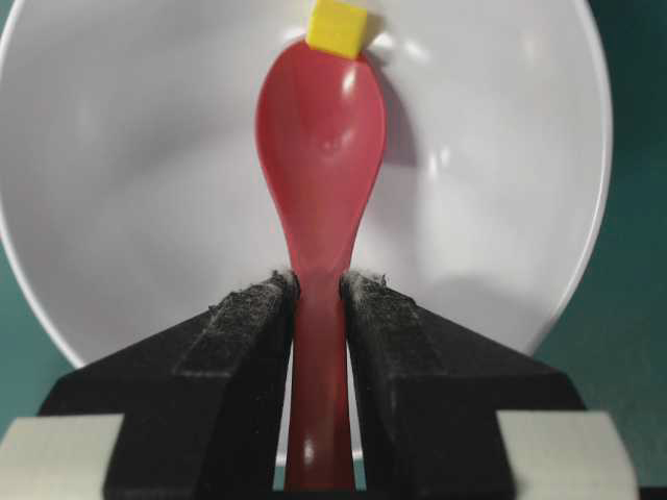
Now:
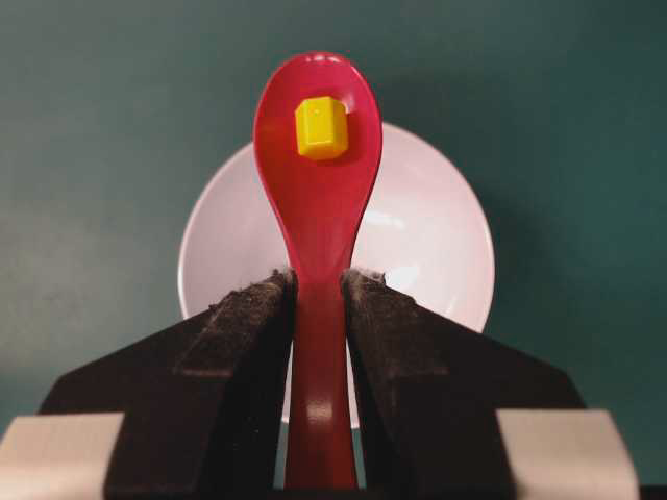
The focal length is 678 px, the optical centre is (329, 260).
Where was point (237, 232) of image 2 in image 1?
[116, 80]
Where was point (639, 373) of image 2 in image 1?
out of view
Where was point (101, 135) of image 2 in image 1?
out of view
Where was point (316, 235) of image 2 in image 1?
moved
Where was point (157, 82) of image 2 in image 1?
out of view
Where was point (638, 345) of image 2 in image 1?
out of view
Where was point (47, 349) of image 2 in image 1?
out of view
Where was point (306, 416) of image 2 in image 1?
moved
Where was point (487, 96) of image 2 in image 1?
out of view
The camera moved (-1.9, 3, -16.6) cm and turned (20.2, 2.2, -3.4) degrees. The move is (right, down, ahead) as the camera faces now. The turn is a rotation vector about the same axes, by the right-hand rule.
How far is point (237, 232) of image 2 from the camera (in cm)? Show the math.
Same point in image 1: (116, 80)
Lens distortion: small
With the camera's turn undone = (116, 80) rotated by (-20.2, -2.2, 3.4) degrees = (98, 310)
Shift in x = 98 - 237 = -139 px
Pixels from centre = 98 - 329 = -231 px
Depth = (focal length * move right - pixels from centre * move ahead) / shift = (678 * (-1.9) - (-231) * (-16.6)) / (-139) = (-1288.2 - 3834.6) / (-139) = -5122.8 / (-139) = 36.9 cm
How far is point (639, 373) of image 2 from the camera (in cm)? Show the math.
Same point in image 1: out of view, so can't triangulate
Estimated depth: about 37.1 cm
